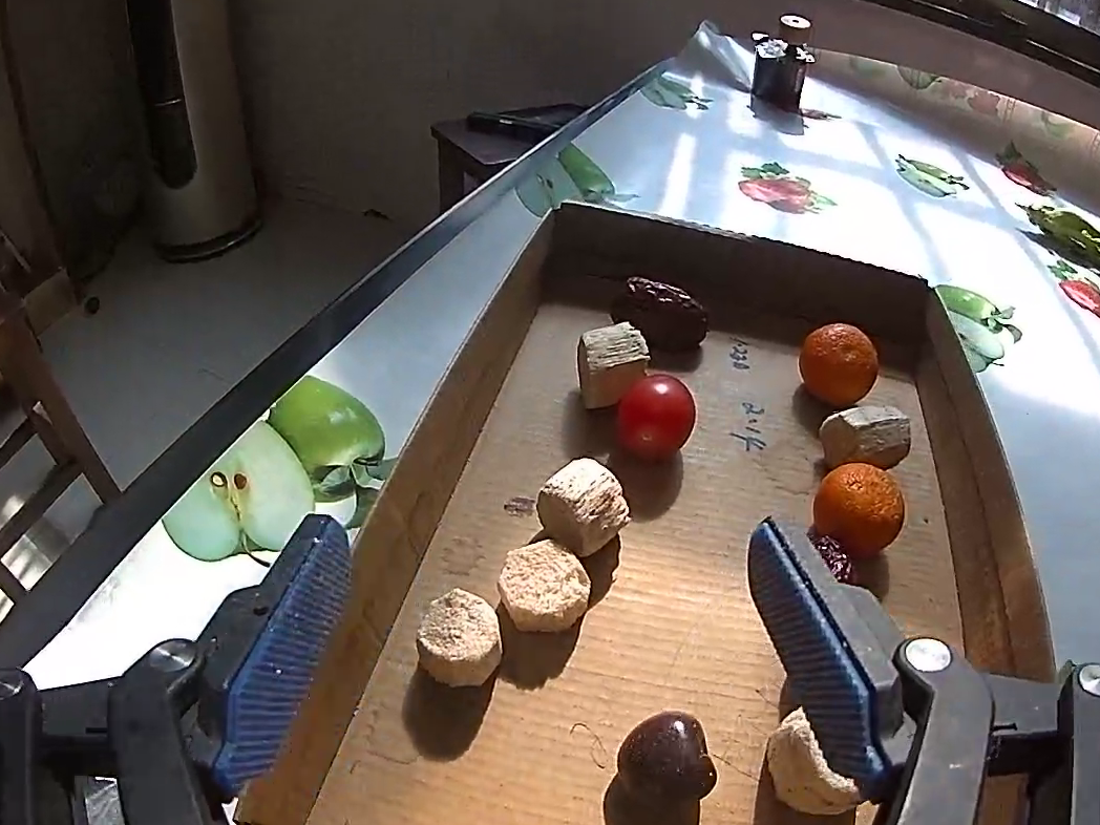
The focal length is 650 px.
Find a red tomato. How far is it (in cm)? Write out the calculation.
Position in the image: (655, 411)
Opposite edges: (656, 375), (656, 460)
Size in pixels = 460 - 375 = 85 px
True size ~ 3.0 cm
Distance = focal length * true size / size in pixels = 650 * 3.0 / 85 = 22.9 cm
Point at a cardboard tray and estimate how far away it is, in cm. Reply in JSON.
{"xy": [462, 809], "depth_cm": 13.9}
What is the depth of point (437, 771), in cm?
14.7
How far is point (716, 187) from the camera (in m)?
0.443
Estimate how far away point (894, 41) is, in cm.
106.0
